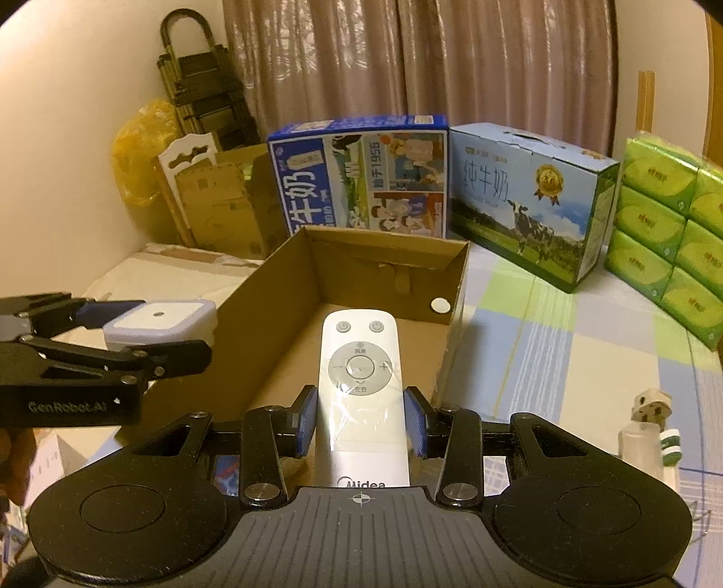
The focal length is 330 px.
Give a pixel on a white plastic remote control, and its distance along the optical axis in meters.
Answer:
(362, 389), 0.145 meters

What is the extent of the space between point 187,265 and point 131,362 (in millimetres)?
1262

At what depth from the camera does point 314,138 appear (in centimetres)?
45.8

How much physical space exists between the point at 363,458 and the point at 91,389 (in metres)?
0.108

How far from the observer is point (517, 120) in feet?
3.598

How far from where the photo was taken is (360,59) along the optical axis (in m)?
1.206

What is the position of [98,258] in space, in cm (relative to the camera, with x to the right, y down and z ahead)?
(-123.6, -25.7, 124.0)

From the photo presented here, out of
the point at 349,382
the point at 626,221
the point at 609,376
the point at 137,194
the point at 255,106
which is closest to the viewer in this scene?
the point at 349,382

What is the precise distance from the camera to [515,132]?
1.538ft

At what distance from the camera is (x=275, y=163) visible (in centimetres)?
49.4

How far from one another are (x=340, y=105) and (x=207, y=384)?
1544mm

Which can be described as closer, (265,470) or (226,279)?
(265,470)

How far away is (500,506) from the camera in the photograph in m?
0.049

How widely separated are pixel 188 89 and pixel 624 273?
1.902 meters

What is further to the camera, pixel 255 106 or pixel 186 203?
pixel 255 106

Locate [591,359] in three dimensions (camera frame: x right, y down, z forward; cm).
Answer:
(29.8, 6.0, 36.0)

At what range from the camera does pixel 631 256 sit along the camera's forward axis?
0.425 m

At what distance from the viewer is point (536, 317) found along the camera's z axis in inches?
16.91
